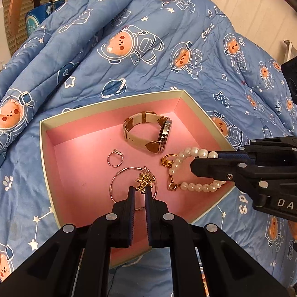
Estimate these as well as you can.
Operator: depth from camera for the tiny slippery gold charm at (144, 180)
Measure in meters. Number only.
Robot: 0.156
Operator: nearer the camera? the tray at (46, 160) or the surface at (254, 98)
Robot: tray at (46, 160)
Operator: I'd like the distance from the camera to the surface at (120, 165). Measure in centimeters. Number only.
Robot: 16.0
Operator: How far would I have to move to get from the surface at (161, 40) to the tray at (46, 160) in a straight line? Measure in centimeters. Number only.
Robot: 25.5
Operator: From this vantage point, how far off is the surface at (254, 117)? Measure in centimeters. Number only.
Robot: 30.7
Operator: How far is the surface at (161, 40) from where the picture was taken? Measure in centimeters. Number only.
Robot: 19.7
